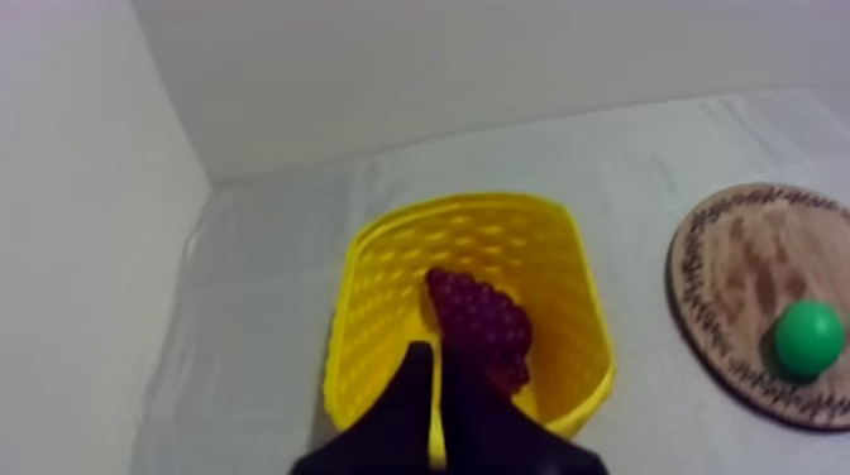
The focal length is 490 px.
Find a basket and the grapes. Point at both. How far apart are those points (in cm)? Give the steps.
Basket: at (380, 264), depth ≈ 42.4 cm
Grapes: at (480, 320), depth ≈ 40.9 cm
Difference across the image ≈ 9.7 cm
Depth difference = 42.4 - 40.9 = 1.5 cm
Straight-line distance = √(difference across the image² + depth difference²) = √(9.7² + 1.5²) = 9.8 cm
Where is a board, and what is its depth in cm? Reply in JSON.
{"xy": [741, 291], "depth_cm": 42.6}
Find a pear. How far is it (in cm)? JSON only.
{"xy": [807, 339], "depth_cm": 31.9}
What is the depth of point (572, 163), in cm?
62.0
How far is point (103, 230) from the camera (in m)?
0.468
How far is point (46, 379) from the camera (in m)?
0.336
